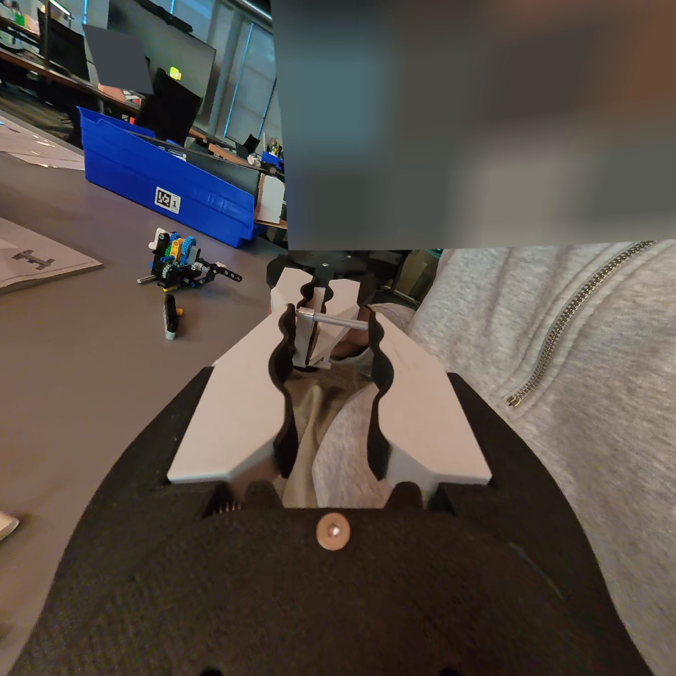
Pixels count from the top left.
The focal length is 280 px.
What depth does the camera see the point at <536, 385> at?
17.6 cm
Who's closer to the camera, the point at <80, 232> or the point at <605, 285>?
The point at <605, 285>
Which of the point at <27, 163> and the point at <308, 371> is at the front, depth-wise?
The point at <308, 371>
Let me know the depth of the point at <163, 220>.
49.5 cm
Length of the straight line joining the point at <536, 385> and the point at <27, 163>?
71.2 cm
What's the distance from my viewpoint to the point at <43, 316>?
21.3 cm
